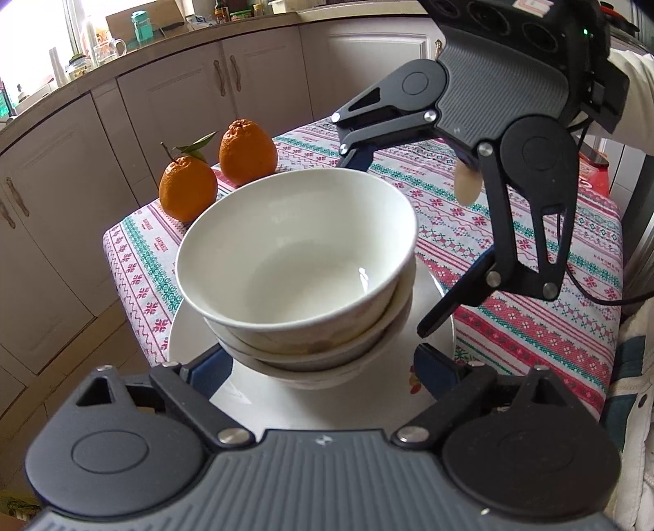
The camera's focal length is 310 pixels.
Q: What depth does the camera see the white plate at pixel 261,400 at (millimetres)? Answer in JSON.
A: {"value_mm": 182}
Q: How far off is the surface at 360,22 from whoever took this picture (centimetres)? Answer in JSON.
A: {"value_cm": 78.6}
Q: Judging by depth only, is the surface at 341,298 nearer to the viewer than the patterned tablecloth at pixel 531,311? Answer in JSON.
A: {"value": true}
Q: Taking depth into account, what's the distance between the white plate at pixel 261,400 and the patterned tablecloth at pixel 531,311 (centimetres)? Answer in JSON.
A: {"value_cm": 22.5}
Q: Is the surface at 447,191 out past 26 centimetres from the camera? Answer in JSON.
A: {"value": true}
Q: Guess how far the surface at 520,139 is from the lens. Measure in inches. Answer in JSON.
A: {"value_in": 4.4}
